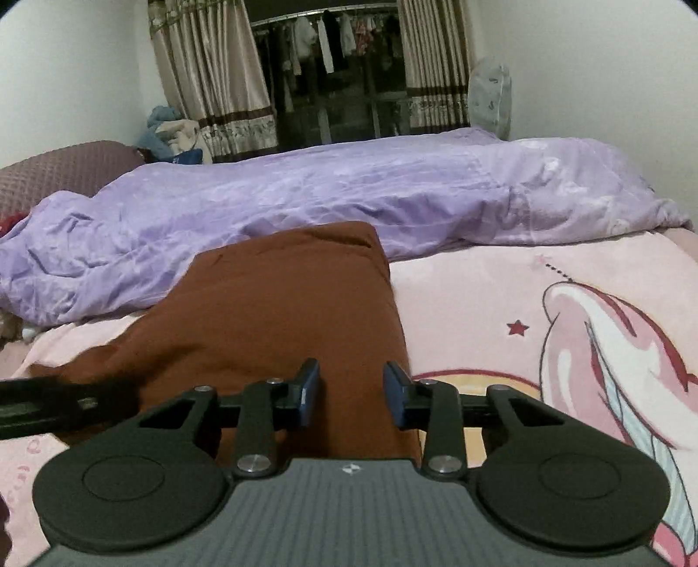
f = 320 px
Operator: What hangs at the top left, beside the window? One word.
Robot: Curtain
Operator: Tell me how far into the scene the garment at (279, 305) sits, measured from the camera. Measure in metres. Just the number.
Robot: 0.189
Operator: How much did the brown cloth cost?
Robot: Can't tell from the photo
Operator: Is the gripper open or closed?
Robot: Open
